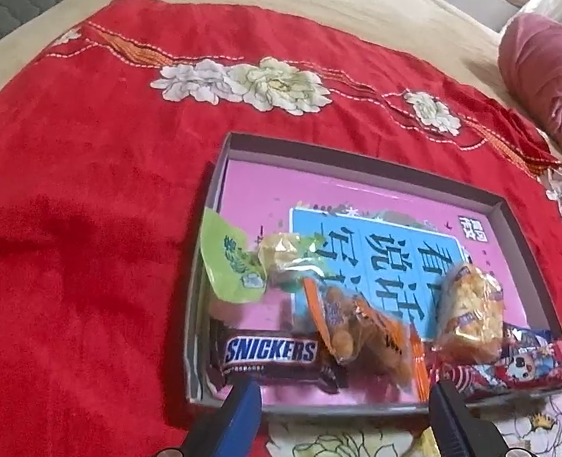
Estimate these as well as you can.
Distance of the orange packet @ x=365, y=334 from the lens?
7.5 inches
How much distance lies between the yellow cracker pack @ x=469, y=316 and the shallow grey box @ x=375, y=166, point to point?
6.5 inches
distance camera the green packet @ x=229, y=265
8.7 inches
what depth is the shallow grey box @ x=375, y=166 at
13.1 inches
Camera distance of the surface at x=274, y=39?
19.5 inches
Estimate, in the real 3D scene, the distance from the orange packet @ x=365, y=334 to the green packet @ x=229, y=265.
3.6 inches
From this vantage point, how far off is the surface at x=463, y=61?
30.1 inches
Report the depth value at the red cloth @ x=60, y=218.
9.0 inches
